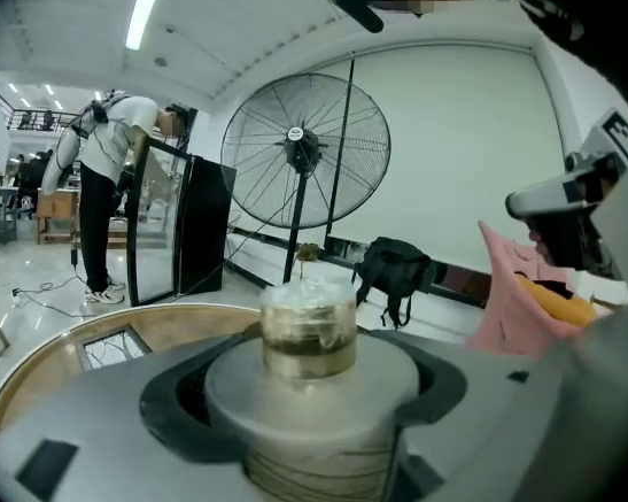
**Question:** Give me the range from the camera to the standing fan seen at (304, 169). Tell me briefly.
**Answer:** Somewhere near 74.7cm.

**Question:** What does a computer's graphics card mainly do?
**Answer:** It processes and renders the images shown on the screen.

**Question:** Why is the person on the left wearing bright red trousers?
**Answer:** The trousers are black, not red.

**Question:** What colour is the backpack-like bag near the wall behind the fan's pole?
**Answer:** The bag near the wall is black.

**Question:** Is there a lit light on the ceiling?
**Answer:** Yes, there is.

